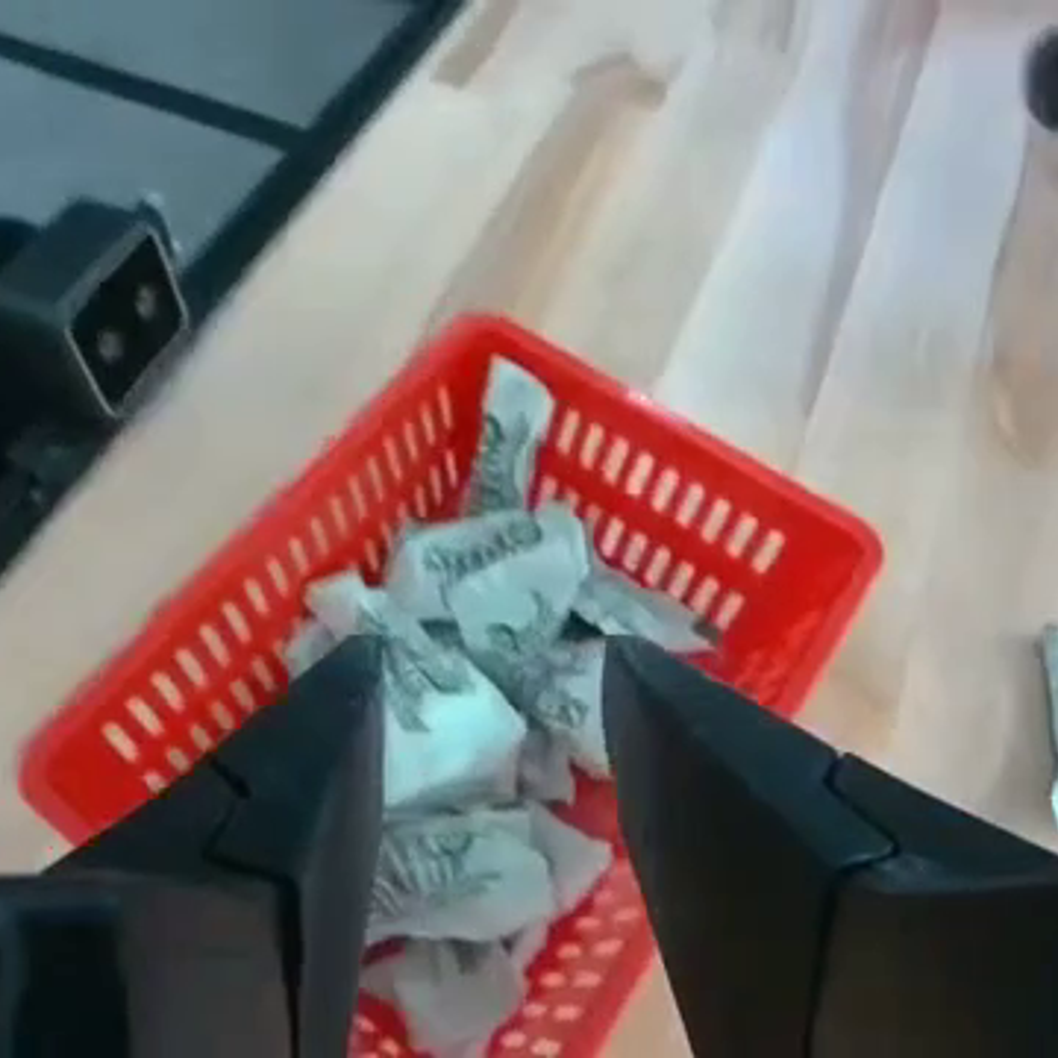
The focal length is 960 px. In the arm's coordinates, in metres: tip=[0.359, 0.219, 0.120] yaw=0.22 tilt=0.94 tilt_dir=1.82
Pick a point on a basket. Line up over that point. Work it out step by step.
Basket: at (780, 527)
Going straight down, the gripper lands at: (495, 892)
Gap right in the image ≈ 0.067 m
Gap up in the image ≈ 0.075 m
Image right, in the arm's axes = (cos(yaw), sin(yaw)) = (cos(0.22), sin(0.22)) = (0.976, 0.218)
Image up, in the arm's axes = (-sin(yaw), cos(yaw)) = (-0.218, 0.976)
Move = gap right × image right + gap up × image up = 0.067 × (0.976, 0.218) + 0.075 × (-0.218, 0.976) = (0.049, 0.088) m
Target = tip + move = (0.359, 0.219) + (0.049, 0.088) = (0.408, 0.307) m
Distance to move = √(0.049² + 0.088²) = 0.101 m
Lined up to begin with (within 0.02 m)? 0.101 ≥ 0.02, so no
